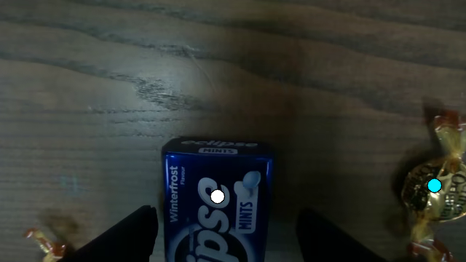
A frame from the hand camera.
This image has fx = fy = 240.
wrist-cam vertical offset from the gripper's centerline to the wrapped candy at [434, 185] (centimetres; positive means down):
-1.3
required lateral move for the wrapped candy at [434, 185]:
right
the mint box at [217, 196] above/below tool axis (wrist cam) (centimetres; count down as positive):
-1.6
